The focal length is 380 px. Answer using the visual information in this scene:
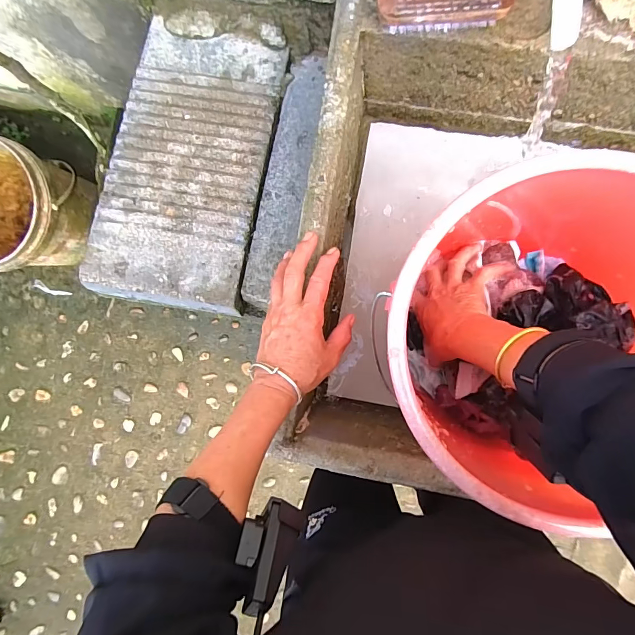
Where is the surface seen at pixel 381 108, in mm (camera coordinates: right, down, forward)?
(90, -294, 540)

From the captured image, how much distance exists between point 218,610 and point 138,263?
40.8 centimetres

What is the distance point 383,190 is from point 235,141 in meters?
0.219

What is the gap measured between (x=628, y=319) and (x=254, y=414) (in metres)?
0.415

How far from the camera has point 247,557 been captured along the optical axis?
285 mm

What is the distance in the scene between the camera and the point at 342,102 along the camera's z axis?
1.376ft

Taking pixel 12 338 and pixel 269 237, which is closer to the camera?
pixel 269 237

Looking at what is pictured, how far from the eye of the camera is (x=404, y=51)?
0.436 m

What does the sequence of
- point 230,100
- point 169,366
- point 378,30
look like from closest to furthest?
point 378,30 < point 230,100 < point 169,366

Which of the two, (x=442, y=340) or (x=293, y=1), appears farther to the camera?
(x=293, y=1)

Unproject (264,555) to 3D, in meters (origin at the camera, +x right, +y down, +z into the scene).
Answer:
(-0.040, 0.179, 0.289)

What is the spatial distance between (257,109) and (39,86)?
0.479m

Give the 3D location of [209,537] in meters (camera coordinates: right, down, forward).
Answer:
(-0.077, 0.157, 0.274)

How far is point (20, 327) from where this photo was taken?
130.0 centimetres

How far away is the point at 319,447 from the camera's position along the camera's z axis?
426 millimetres

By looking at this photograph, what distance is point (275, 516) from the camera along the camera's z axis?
0.311 m

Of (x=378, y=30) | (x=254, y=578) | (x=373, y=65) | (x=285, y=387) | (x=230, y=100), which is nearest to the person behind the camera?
(x=254, y=578)

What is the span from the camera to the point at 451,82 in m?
0.473

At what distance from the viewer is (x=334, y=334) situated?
41.6 centimetres

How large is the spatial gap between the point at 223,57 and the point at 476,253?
45.2cm

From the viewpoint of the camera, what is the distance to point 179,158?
527 millimetres

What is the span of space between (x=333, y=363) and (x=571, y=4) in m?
0.356

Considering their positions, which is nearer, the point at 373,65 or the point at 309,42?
the point at 373,65
